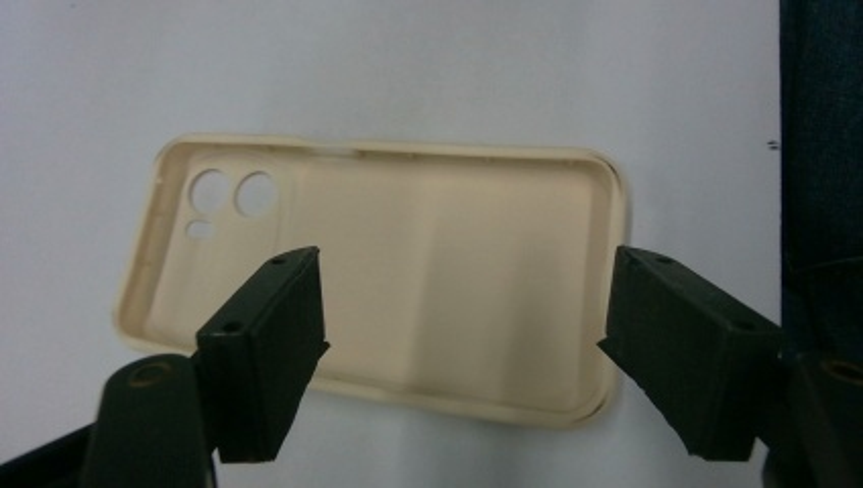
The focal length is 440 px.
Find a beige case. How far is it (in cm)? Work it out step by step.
Position in the image: (465, 236)
Edges: (360, 395), (380, 144)
Apparent size = sqrt((380 - 360)^2 + (395 - 144)^2) = 252 px
Real size ≈ 8.6 cm
Depth = focal length * real size / apparent size = 440 * 8.6 / 252 = 15.0 cm
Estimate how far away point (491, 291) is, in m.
0.141
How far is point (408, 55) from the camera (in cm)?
16.9
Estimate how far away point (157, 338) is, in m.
0.163
